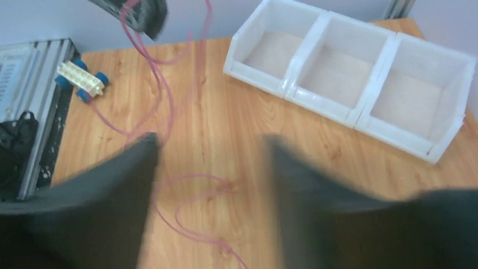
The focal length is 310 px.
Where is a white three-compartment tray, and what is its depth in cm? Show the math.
Location: (373, 77)
Endpoints: (246, 21), (464, 115)
Apparent span = √((464 - 246)² + (115 - 21)²) = 237 px
Actual span ≈ 36.4 cm
Depth = focal length × actual span / apparent span = 310 × 36.4 / 237 = 47.6 cm
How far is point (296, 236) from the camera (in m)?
0.09
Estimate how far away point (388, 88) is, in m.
0.55
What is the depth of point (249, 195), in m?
0.47
